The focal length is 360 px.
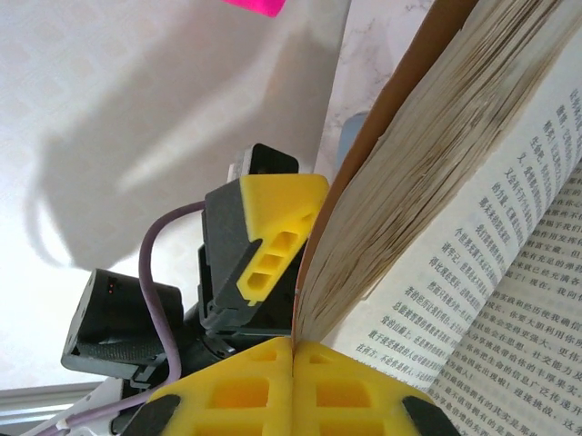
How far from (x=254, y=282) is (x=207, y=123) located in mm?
451

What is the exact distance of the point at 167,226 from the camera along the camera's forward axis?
0.589m

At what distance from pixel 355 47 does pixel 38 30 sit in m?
0.404

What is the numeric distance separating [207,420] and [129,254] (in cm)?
58.4

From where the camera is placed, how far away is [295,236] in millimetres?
153

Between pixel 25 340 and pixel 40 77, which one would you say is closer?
pixel 40 77

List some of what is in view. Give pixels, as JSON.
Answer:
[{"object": "printed pages", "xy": [491, 227]}]

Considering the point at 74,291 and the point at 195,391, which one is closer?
the point at 195,391

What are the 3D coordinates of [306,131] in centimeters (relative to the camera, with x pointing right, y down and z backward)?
(2.8, -15.5, -61.7)

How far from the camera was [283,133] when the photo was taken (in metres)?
0.605

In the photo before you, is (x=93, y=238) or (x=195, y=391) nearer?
(x=195, y=391)

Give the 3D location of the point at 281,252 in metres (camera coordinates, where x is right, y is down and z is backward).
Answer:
(-0.004, 0.013, -0.152)

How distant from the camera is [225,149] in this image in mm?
580

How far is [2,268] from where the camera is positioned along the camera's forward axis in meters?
0.529

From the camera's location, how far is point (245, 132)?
583mm

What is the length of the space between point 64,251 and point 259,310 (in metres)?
0.489

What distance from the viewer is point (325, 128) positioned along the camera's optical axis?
547mm

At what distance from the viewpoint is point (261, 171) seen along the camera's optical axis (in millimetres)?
248
